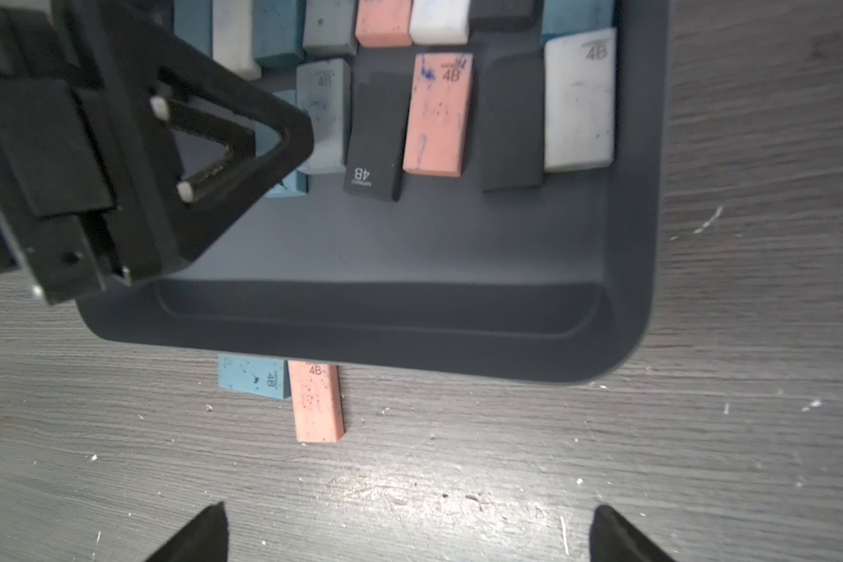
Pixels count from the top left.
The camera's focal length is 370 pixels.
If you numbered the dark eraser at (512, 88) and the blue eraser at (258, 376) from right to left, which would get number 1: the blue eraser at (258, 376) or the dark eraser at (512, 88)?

the dark eraser

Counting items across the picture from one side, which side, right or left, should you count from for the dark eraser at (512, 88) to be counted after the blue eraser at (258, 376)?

left

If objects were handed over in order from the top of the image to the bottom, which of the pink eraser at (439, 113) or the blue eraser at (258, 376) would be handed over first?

the pink eraser

